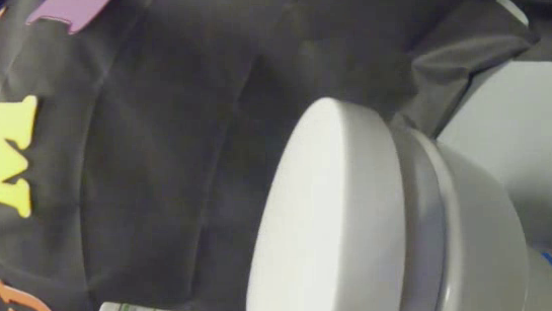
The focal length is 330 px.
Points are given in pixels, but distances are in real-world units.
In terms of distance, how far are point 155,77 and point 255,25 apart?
304 mm

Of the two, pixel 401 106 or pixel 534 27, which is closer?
pixel 534 27

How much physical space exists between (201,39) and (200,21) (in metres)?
0.060

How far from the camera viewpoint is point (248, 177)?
99.7cm

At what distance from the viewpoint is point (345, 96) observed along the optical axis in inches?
37.87

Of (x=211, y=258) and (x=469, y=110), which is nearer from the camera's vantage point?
(x=469, y=110)

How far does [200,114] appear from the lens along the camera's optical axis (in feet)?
2.982

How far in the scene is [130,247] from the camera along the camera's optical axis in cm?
97.0

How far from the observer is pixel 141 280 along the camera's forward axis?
1.007 metres

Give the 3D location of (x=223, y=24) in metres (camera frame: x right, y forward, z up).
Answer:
(-0.182, 0.825, 0.413)

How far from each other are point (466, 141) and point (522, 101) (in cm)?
19.8

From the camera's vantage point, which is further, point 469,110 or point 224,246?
point 224,246

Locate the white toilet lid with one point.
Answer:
[323, 245]

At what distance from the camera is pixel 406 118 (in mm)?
1015

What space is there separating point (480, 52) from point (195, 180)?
3.098 feet

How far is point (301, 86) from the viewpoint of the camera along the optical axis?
3.060ft

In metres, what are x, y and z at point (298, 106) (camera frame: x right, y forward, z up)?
(0.057, 0.955, 0.162)

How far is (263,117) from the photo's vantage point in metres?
0.949
